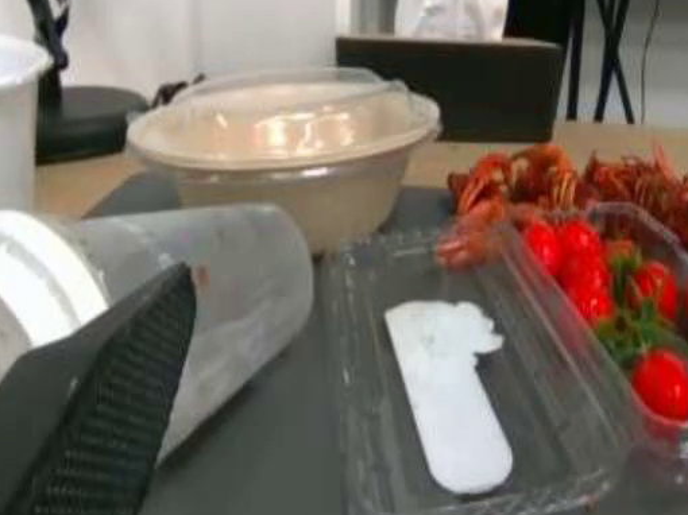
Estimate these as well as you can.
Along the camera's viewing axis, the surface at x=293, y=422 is 0.293 meters out.
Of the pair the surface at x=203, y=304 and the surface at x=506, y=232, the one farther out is the surface at x=506, y=232.
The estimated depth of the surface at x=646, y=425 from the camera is 0.240 meters.
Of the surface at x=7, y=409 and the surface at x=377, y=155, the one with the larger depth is the surface at x=377, y=155.
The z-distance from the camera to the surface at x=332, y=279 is 0.387 meters.
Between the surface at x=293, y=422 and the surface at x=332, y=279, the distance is 0.105 meters.
